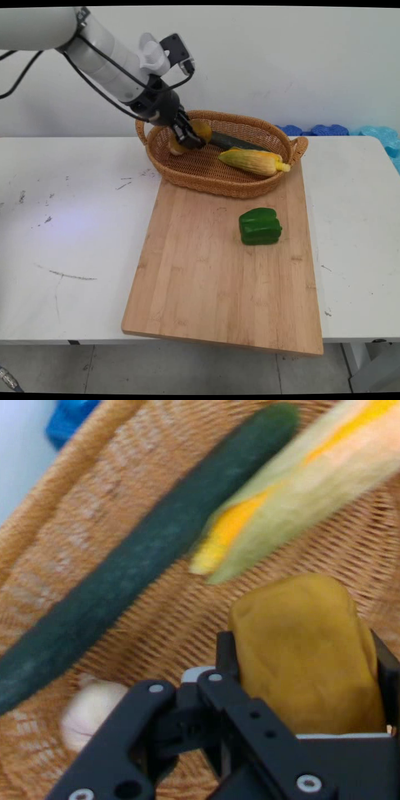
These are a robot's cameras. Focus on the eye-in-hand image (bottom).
So how far is point (29,417) from point (113,516) (metres)? Just the number.

0.209

What's the depth of the long dark green cucumber near (114,591) in this frame (metres)? Just the number.

0.317

What's the camera's distance to the potato near (305,651) (metres)? Just the number.

0.162

quick q: point (137,435) under 0.8 metres from the cam? Reply YES or NO.

YES

I'd like to know which is nearer the camera: point (113,516) or point (361,428).

point (361,428)

Please estimate how far the potato near (305,651) lies from the long dark green cucumber near (114,591). Report lengths in metres. Just the number.

0.179

